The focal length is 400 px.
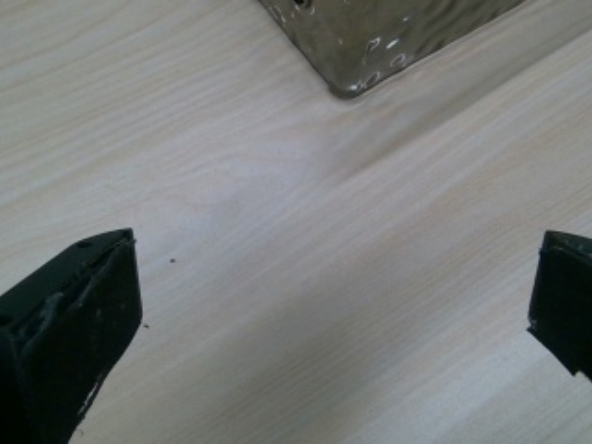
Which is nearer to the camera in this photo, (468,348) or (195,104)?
(468,348)

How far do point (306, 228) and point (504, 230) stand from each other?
9.1cm

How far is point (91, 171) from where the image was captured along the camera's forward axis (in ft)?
0.631

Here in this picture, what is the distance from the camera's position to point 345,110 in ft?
0.671

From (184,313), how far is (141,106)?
0.356 ft

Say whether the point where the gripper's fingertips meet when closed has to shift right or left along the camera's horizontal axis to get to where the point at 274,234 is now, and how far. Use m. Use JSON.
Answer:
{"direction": "left", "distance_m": 0.020}

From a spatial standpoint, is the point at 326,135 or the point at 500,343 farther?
the point at 326,135

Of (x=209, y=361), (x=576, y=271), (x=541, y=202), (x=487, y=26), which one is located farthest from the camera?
(x=487, y=26)

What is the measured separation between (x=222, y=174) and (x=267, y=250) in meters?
0.043

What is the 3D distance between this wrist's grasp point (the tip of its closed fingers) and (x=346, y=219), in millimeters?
73

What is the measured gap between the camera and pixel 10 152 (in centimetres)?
19.5

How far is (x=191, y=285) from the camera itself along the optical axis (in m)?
0.174

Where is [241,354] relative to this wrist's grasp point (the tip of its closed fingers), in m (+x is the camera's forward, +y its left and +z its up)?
(0.051, 0.033, -0.047)

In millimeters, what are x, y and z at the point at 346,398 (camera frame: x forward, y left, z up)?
(160, -20, -70)

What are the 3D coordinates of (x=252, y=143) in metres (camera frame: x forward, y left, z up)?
(0.198, 0.021, 0.039)

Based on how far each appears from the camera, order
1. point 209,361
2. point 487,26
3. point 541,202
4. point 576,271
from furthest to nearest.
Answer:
point 487,26, point 541,202, point 209,361, point 576,271

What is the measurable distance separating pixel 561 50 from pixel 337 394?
0.216 meters

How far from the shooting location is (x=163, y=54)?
21.6 centimetres

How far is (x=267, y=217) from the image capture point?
0.607 ft

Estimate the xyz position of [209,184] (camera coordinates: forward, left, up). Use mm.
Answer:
(190, 41, 18)

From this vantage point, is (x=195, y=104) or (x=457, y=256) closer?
(x=457, y=256)

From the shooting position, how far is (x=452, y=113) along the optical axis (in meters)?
0.204

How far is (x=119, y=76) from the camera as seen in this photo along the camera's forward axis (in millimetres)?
211

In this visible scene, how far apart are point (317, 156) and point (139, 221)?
8.8cm

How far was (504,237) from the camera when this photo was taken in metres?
0.183

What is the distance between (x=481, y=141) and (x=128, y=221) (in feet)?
0.573

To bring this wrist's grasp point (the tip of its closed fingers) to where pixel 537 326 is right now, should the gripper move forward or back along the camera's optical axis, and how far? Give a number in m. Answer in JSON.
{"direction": "back", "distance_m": 0.023}
